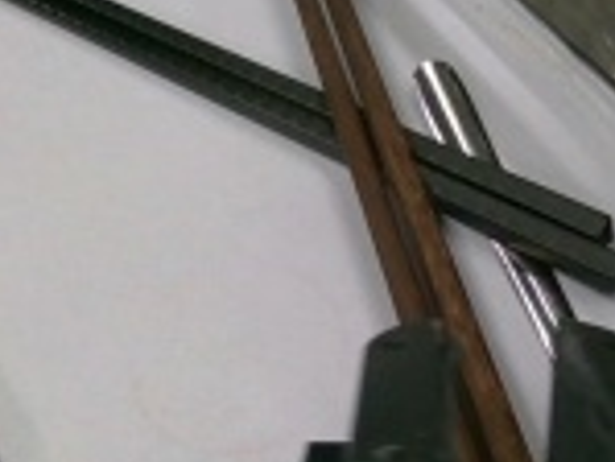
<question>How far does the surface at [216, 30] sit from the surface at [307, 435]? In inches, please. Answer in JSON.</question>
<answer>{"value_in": 4.1}</answer>
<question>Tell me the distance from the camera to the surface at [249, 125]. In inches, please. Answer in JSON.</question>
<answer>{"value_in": 7.7}</answer>
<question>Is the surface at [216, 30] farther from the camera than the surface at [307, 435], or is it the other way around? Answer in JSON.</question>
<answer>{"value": "surface at [216, 30]"}</answer>
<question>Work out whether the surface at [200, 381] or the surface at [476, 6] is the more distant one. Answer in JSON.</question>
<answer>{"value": "surface at [476, 6]"}</answer>
